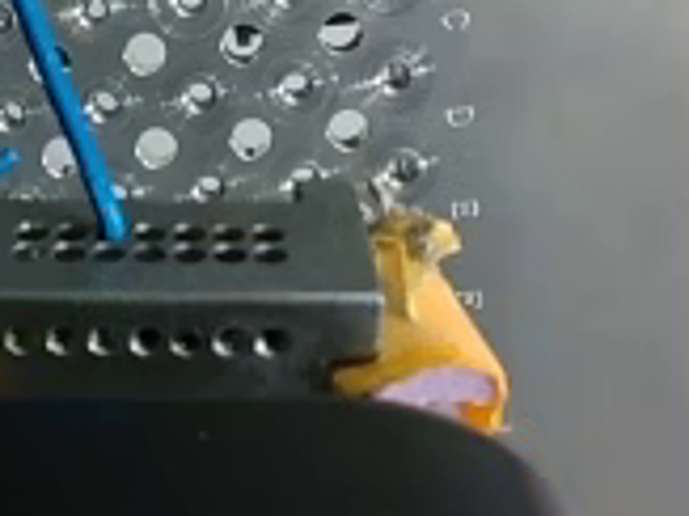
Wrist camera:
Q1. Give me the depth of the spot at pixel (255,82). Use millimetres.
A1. 282 mm

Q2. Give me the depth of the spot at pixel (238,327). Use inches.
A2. 4.6 in

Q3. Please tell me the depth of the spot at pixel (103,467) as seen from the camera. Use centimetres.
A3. 8.3 cm

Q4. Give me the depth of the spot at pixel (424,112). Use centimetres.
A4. 28.8 cm

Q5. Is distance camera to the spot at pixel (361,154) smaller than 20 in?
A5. yes

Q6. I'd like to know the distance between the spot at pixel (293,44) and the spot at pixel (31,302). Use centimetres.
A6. 17.5 cm

